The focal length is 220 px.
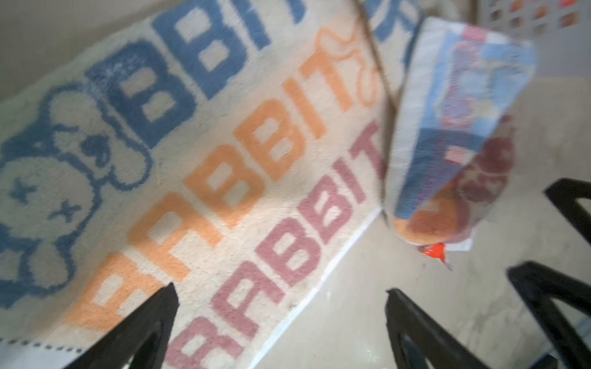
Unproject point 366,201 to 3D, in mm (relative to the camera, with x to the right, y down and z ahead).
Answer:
(57, 12, 182)

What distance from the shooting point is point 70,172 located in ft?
0.337

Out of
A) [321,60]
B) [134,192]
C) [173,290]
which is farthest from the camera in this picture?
[321,60]

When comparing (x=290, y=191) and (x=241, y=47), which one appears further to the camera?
(x=290, y=191)

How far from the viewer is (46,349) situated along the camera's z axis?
0.110m

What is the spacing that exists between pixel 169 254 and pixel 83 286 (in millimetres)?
44

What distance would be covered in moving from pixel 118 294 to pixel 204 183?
0.076 m

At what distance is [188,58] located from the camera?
11.5 centimetres

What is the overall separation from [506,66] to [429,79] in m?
0.054

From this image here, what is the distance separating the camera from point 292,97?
143mm

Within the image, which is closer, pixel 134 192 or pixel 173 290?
pixel 173 290

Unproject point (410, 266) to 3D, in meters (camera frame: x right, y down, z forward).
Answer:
(0.108, 0.072, 0.216)

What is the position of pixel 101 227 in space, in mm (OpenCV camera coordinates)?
(-106, 22, 112)

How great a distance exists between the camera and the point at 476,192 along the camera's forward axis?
19.3 centimetres

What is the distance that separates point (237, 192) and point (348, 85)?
106 mm

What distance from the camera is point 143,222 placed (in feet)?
0.393

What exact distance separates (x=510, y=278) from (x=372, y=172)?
0.095 metres

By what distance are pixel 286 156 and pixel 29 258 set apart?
0.146m

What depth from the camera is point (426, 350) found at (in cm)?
7.4

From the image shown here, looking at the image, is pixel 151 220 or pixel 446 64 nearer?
pixel 151 220

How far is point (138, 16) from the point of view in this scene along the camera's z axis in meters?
0.104

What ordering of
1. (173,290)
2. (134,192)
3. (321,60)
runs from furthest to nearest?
1. (321,60)
2. (134,192)
3. (173,290)

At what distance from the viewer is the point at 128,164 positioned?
112 millimetres
